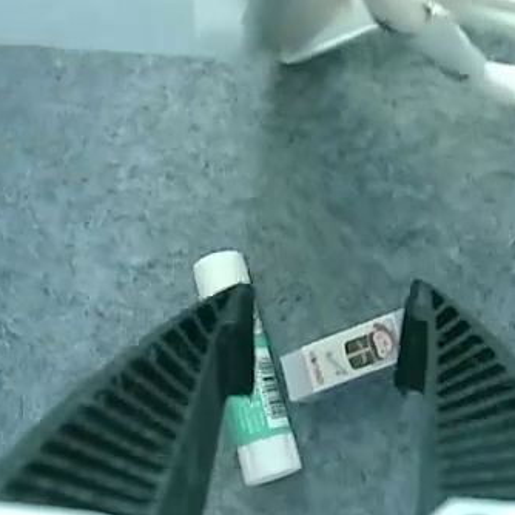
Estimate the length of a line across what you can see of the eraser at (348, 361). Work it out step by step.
True span ≈ 1.5 cm
Opposite edges: (337, 333), (355, 377)
Span in the image = √((355 − 337)² + (377 − 333)²) = 48 px
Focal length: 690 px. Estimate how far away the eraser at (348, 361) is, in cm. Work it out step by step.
Depth = focal length × true span / span in the image = 690 × 1.5 / 48 = 21.6 cm
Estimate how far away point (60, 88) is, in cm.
35.4
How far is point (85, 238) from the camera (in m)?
0.31
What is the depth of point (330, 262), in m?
0.26
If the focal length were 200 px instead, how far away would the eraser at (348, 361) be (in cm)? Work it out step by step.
Depth = focal length × true span / span in the image = 200 × 1.5 / 48 = 6.2 cm
